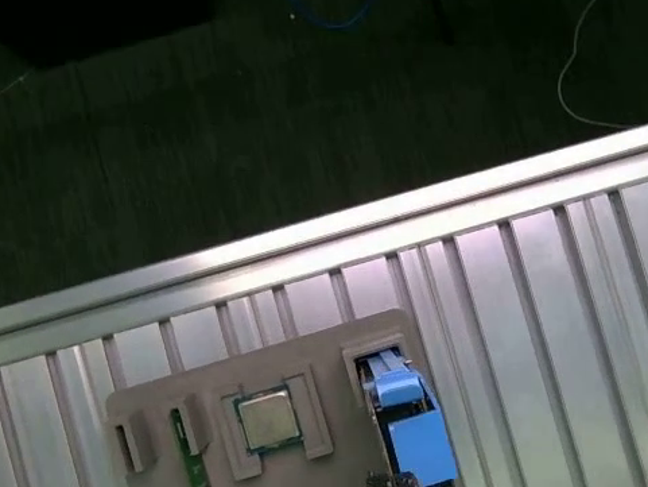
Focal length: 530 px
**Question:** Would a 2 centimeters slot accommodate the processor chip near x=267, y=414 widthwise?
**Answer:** No

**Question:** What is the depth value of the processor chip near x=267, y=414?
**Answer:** Its depth is about 33.4 centimeters.

